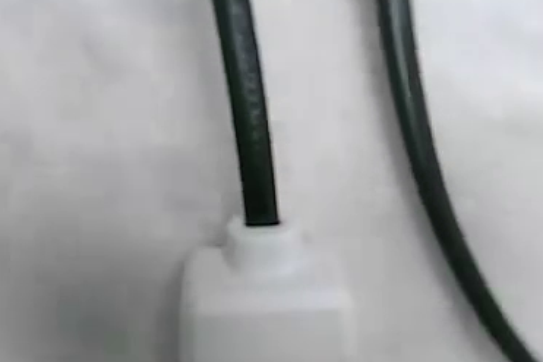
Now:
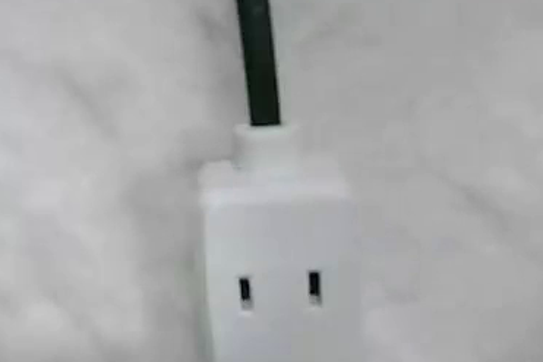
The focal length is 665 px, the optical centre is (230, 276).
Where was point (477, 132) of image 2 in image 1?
out of view
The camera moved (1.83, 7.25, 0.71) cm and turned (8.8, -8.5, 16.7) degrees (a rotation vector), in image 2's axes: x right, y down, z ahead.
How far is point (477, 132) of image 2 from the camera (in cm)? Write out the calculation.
In image 1: out of view, so can't triangulate
Depth ~ 11.6 cm
